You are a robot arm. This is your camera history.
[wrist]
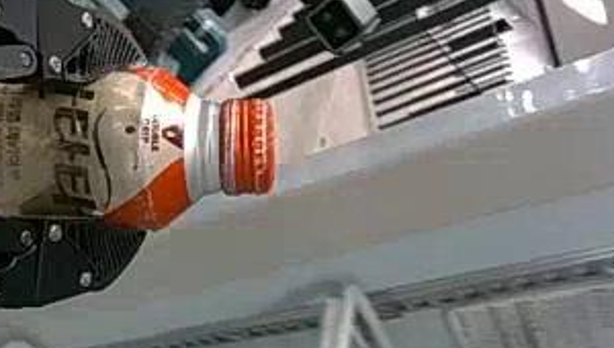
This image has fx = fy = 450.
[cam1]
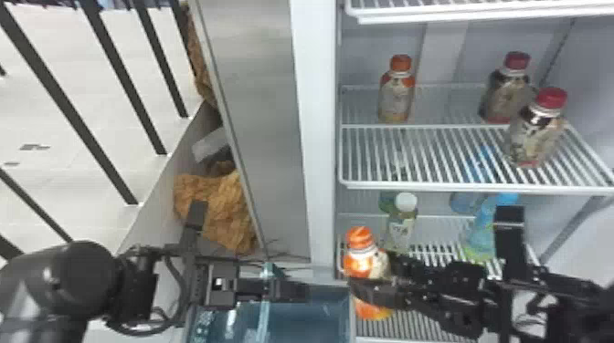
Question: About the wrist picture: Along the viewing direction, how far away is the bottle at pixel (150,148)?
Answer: Its depth is about 13 centimeters.

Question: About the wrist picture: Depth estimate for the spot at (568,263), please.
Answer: Looks like 23 centimeters.

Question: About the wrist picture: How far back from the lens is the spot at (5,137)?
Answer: Somewhere near 13 centimeters.

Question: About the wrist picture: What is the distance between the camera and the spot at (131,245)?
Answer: Roughly 15 centimeters from the viewpoint.

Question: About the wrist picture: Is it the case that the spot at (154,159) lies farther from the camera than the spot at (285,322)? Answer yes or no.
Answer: no

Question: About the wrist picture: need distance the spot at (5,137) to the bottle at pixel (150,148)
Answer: approx 5 centimeters

